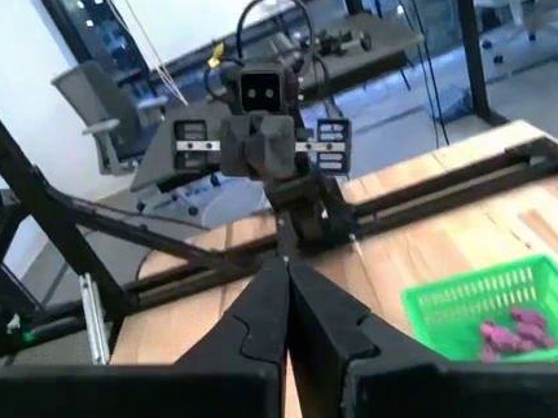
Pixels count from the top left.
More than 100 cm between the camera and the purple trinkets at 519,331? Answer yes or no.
No.

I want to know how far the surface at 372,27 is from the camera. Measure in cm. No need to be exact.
About 111 cm.

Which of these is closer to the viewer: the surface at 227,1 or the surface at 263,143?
The surface at 263,143.

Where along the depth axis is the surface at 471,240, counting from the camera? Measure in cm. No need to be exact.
About 58 cm.

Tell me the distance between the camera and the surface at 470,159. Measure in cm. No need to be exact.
About 72 cm.

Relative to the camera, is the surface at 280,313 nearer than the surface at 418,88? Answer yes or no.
Yes.

